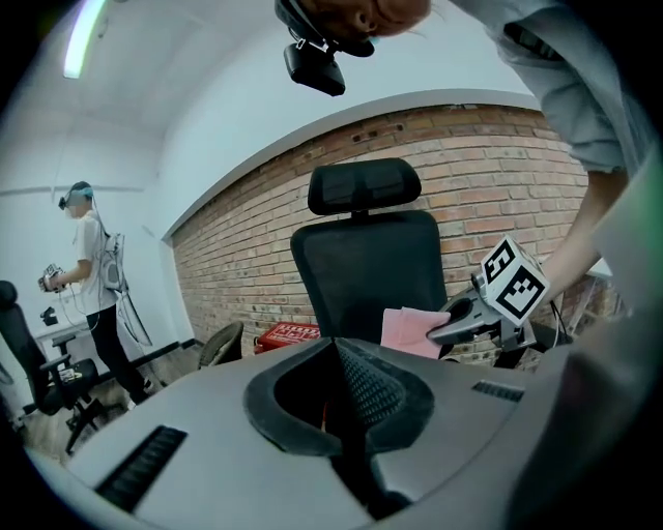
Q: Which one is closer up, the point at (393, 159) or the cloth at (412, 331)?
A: The cloth at (412, 331).
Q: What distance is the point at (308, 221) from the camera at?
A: 0.709 m.
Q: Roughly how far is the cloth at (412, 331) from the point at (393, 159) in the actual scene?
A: 0.499 m.
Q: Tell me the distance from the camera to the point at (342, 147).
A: 0.598 m.
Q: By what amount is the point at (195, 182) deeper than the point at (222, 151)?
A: 0.140 m.
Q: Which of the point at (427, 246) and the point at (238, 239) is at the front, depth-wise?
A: The point at (427, 246).
